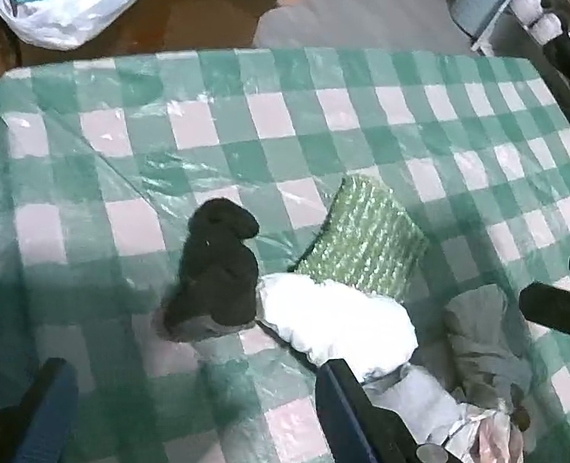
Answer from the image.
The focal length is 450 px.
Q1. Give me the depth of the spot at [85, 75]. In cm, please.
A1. ~26.5 cm

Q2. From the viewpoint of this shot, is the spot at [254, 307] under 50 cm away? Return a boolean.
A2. True

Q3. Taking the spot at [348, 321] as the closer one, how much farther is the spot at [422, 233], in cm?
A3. ~9.6 cm

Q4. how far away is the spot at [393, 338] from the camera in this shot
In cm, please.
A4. ~23.6 cm

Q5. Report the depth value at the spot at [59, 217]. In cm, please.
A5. ~22.6 cm

